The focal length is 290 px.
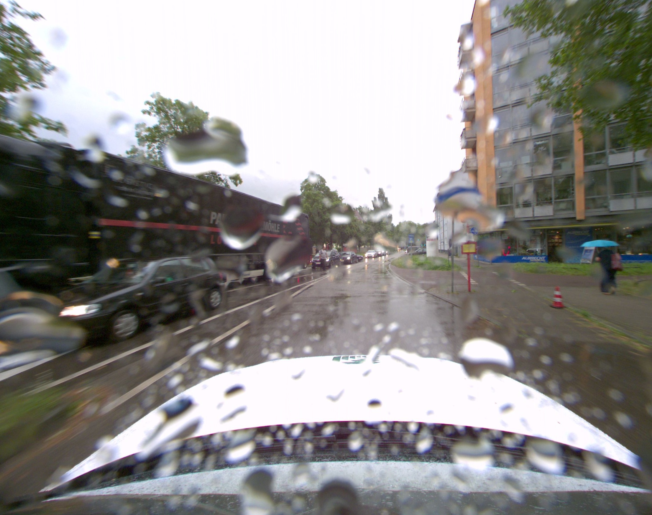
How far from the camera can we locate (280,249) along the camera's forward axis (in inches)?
637

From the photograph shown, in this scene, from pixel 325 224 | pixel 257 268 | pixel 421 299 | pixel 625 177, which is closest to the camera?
pixel 421 299

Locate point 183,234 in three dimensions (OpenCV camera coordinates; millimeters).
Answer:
(-4634, -763, 9845)

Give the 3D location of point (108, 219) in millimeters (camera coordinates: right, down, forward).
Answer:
(-5383, -947, 7651)

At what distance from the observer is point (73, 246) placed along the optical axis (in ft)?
23.7

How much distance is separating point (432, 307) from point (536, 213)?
14664 mm

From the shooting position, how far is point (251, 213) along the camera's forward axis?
13.3 meters

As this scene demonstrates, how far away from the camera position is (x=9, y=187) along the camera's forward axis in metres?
7.13

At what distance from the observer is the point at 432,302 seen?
942cm

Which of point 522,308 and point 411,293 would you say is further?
point 411,293

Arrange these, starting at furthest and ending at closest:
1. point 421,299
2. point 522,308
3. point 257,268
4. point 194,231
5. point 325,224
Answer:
point 325,224, point 257,268, point 194,231, point 421,299, point 522,308

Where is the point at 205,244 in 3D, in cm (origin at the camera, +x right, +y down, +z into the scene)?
(-422, -47, 1053)

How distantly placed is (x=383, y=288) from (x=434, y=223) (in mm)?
3047

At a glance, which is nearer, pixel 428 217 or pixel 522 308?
pixel 522 308

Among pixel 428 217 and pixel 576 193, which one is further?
pixel 576 193

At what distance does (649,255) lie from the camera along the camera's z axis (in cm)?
1550

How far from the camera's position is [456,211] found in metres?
9.15

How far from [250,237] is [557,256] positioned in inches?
928

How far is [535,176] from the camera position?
18.1 metres

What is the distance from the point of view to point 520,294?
8.69 metres

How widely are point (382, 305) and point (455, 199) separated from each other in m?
4.44

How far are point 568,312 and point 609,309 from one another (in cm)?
91

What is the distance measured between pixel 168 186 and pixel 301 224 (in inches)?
404
